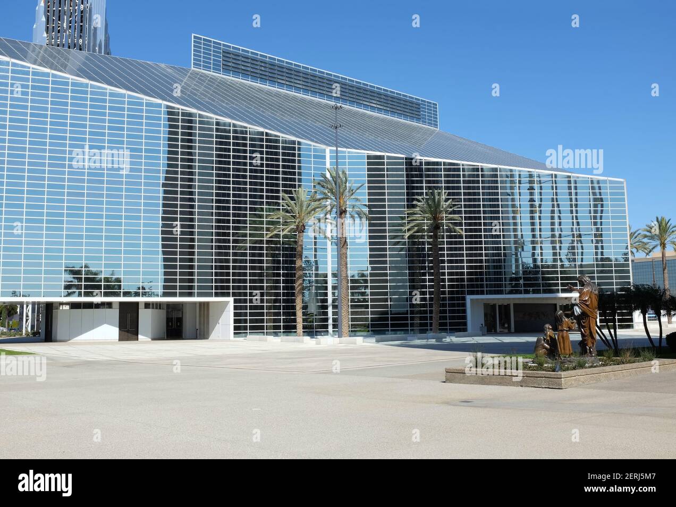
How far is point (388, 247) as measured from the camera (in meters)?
59.5

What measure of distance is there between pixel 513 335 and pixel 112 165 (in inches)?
1549

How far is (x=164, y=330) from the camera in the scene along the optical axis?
61.6 metres

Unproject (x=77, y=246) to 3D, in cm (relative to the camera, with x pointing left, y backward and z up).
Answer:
(2222, -5259, 61)

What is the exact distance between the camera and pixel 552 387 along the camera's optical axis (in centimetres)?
1474

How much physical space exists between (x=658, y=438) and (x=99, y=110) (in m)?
55.0

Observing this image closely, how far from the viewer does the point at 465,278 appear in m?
60.6

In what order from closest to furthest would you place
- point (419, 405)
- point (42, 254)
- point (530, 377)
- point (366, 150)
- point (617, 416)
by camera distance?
point (617, 416) → point (419, 405) → point (530, 377) → point (42, 254) → point (366, 150)

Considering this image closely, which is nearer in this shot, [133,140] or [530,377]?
[530,377]

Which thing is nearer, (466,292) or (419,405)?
(419,405)

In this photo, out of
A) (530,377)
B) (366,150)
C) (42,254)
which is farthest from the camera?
(366,150)

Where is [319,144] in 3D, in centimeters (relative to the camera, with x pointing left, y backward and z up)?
(177, -5975, 1052)

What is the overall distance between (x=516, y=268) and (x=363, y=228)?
15684 mm

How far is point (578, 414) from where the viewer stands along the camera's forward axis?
35.4 feet

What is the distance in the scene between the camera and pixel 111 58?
6415 cm

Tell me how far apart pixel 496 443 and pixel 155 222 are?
50.7 m

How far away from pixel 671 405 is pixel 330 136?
5348cm

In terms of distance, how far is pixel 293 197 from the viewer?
199 ft

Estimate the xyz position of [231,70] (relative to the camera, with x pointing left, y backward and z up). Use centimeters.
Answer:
(1232, -7173, 2121)

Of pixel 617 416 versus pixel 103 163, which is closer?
pixel 617 416

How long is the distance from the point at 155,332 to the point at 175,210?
1233 centimetres

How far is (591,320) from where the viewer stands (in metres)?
17.8

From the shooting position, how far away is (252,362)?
26603 mm
